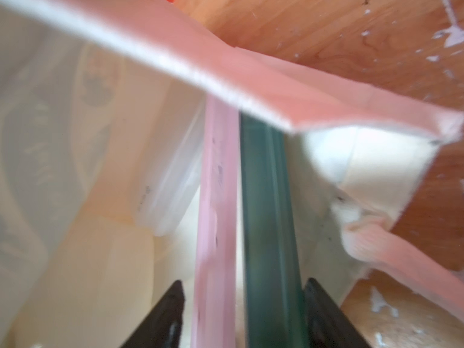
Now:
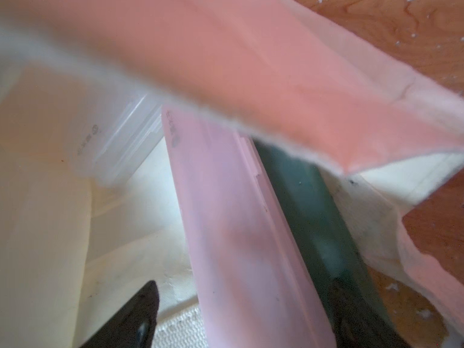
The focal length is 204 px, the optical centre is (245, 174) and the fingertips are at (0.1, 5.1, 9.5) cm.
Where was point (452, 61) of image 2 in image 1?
[414, 71]
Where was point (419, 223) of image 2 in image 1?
[427, 221]
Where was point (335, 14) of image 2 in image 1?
[310, 62]
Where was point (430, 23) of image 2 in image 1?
[386, 47]
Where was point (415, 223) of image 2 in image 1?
[423, 221]
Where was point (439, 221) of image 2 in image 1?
[446, 214]
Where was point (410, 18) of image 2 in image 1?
[369, 48]
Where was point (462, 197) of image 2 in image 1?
[461, 186]
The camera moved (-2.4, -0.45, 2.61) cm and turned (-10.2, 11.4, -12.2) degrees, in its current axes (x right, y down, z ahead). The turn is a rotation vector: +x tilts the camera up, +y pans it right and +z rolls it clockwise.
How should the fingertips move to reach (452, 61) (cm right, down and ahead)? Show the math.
Match in image 1: (414, 71)
Lens distortion: small
Corrected for the turn = (414, 71) rotated by (10.2, -11.4, 12.2) degrees = (385, 74)
Parallax in x = 385 - 452 = -67 px
Pixels from centre = 385 - 245 = 140 px
Depth = (focal length × move right - pixels from centre × move ahead) / parallax = (204 × (-2.4) - 140 × 2.61) / (-67) = (-489.6 - 365.4) / (-67) = -855 / (-67) = 12.8 cm
Right of the camera ≈ 13.1 cm
Down from the camera ≈ -6.6 cm
From the fingertips = (right, down, depth) - fingertips = (13.1, -6.6, 12.8) - (0.1, 5.1, 9.5) = (13.0, -11.7, 3.3) cm
Between the fingers? no
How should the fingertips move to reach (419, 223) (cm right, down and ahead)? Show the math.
Match in image 1: (427, 221)
Lens distortion: small
Corrected for the turn = (427, 221) rotated by (10.2, -11.4, 12.2) degrees = (352, 208)
Parallax in x = 352 - 419 = -67 px
Pixels from centre = 352 - 245 = 107 px
Depth = (focal length × move right - pixels from centre × move ahead) / parallax = (204 × (-2.4) - 107 × 2.61) / (-67) = (-489.6 - 279.27) / (-67) = -768.87 / (-67) = 11.5 cm
Right of the camera ≈ 9.9 cm
Down from the camera ≈ 2.6 cm
From the fingertips = (right, down, depth) - fingertips = (9.9, 2.6, 11.5) - (0.1, 5.1, 9.5) = (9.8, -2.5, 2.0) cm
Between the fingers? no
